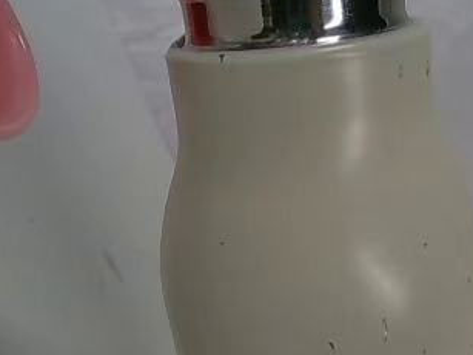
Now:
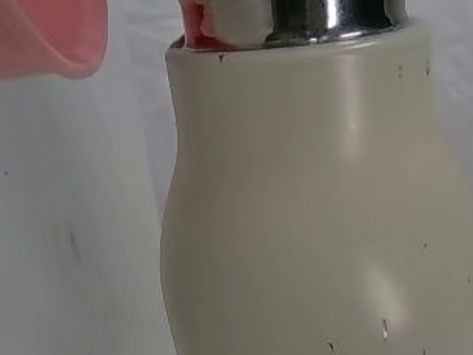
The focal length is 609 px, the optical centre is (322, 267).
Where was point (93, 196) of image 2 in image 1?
[124, 216]
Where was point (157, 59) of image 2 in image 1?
[165, 69]
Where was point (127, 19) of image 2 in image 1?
[128, 39]
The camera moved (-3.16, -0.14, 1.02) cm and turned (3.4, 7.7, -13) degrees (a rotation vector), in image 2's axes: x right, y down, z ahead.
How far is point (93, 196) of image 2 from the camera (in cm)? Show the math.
Match in image 1: (124, 216)
Lens distortion: small
Corrected for the turn = (124, 216) rotated by (-3.4, -7.7, 13) degrees = (45, 195)
Shift in x = 45 - 93 = -48 px
Pixels from centre = 45 - 322 = -277 px
Depth = (focal length * move right - pixels from centre * move ahead) / shift = (609 * (-3.16) - (-277) * 1.02) / (-48) = (-1924.44 - (-282.54)) / (-48) = -1641.9 / (-48) = 34.2 cm
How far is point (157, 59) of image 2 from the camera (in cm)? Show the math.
Match in image 1: (165, 69)
Lens distortion: small
Corrected for the turn = (165, 69) rotated by (-3.4, -7.7, 13) degrees = (125, 61)
Shift in x = 125 - 157 = -32 px
Pixels from centre = 125 - 322 = -197 px
Depth = (focal length * move right - pixels from centre * move ahead) / shift = (609 * (-3.16) - (-197) * 1.02) / (-32) = (-1924.44 - (-200.94)) / (-32) = -1723.5 / (-32) = 53.9 cm
